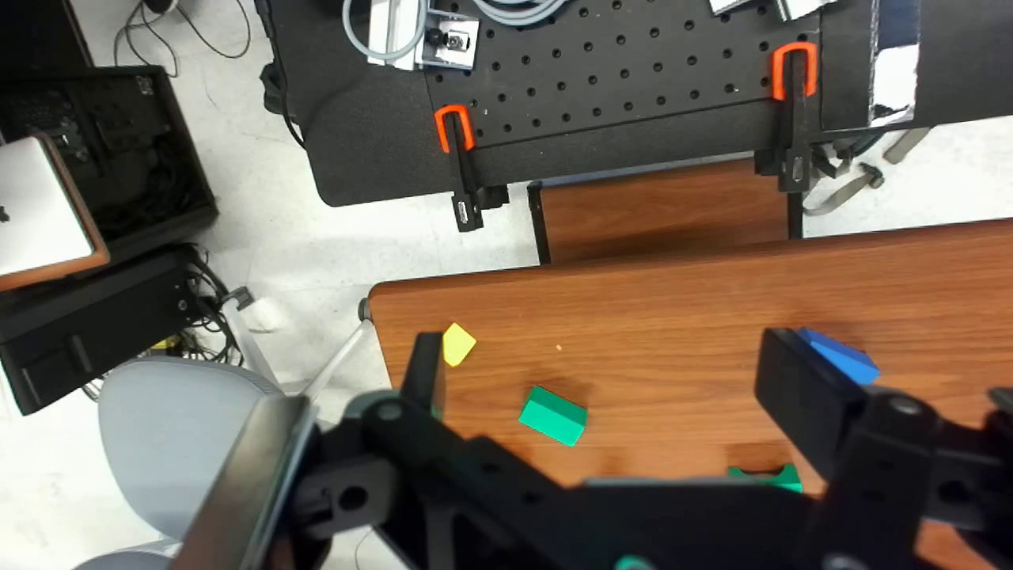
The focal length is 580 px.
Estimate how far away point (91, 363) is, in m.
1.324
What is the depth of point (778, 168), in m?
0.459
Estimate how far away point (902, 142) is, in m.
1.106
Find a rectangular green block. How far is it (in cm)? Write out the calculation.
Pixel: (554, 416)
Edge pixels: (526, 403), (583, 430)
Size in pixels = √((583 - 526)² + (430 - 403)²) = 63 px
Real size ≈ 6.3 cm
Distance from the camera = focal length · real size / size in pixels = 580 · 6.3 / 63 = 58.0 cm
